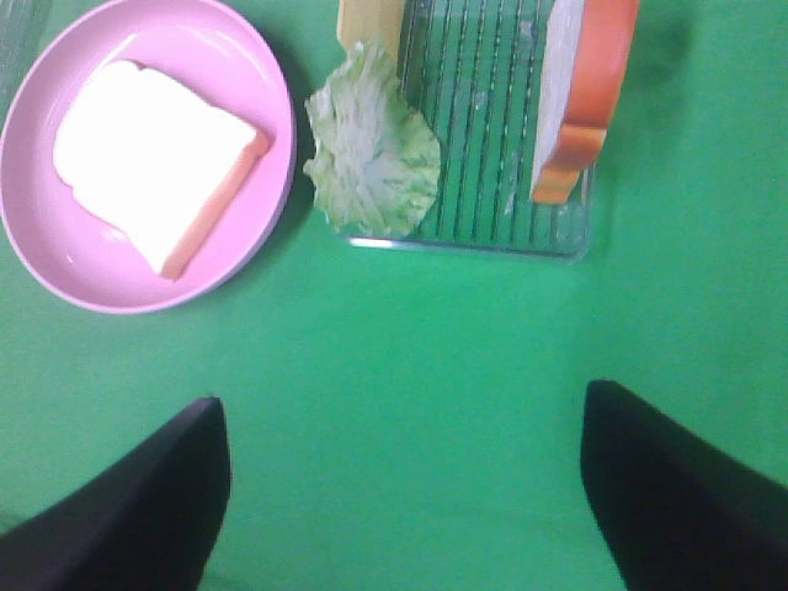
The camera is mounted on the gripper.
remaining TCP advance to the lettuce located at (373, 171) in cm? No need to be exact. Format: JSON
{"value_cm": 25}
What direction, left or right, puts the gripper in line with the slice located at (152, 159)? Format: JSON
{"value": "left"}
Alignment to the plate located at (198, 42), two components please: lateral and vertical. In cm, please. No need to be exact. Format: JSON Count right and up as positive.
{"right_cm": -12, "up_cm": 7}
how much further forward from the jaw tips to the slice located at (152, 159)
In cm, please. No need to be exact. Format: JSON
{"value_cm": 28}
